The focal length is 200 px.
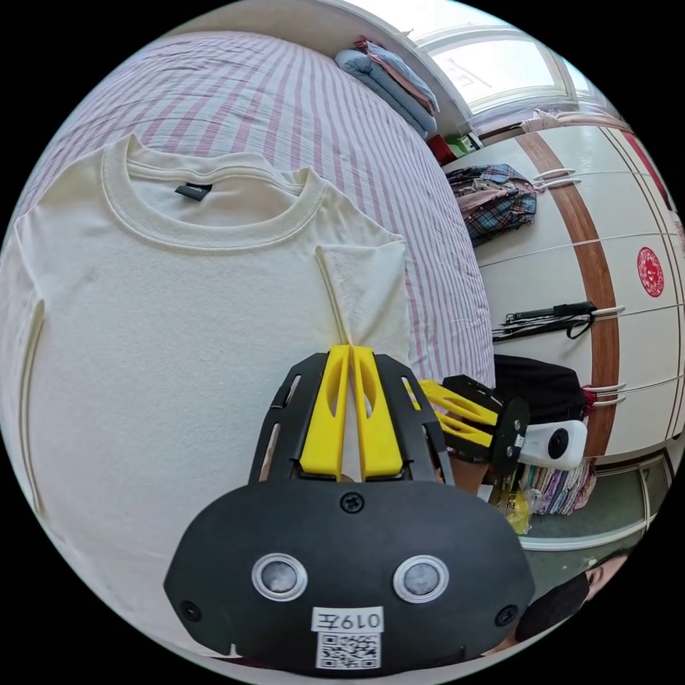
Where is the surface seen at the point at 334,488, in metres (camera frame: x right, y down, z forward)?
(-0.003, 0.041, 0.049)

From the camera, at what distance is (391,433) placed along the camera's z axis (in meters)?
0.072

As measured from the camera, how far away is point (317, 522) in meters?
0.041

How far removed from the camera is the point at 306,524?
1.59 inches

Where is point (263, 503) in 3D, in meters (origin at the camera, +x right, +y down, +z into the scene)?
(-0.023, 0.045, 0.044)

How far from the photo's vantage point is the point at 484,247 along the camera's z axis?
1492 mm

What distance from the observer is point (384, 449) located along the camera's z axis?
0.067 m

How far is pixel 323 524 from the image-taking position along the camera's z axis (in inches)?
1.60

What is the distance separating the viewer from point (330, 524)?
4.1 centimetres

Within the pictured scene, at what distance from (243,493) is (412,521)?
0.049 m

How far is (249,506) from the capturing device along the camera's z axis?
0.140 ft

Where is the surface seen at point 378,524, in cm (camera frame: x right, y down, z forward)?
(0.9, 4.7, 4.0)

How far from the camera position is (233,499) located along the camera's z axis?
44 mm
